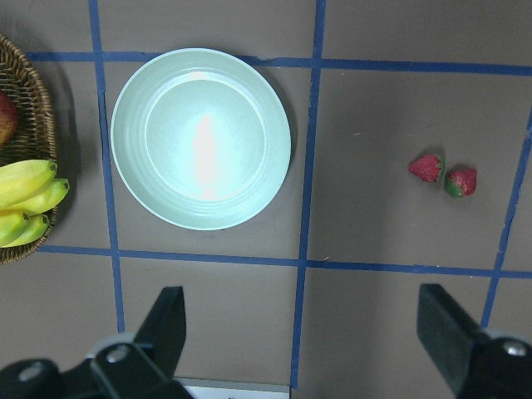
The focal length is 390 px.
Relative to the jaws, the side-to-side position of the strawberry at pixel (429, 166) is fifteen centimetres to the right.
Seen from the hand camera, aiming at the strawberry at pixel (429, 166) calls for a shift up.
Relative to the jaws, the side-to-side position of the plate at pixel (200, 130) is ten centimetres to the left.
The approach-axis offset between the TCP and the plate at pixel (200, 130) is twenty-nine centimetres.
The depth of the strawberry at pixel (429, 166) is forty-one centimetres.
As shown by the wrist cam, the gripper reaches the plate at pixel (200, 130) in aim by moving up.
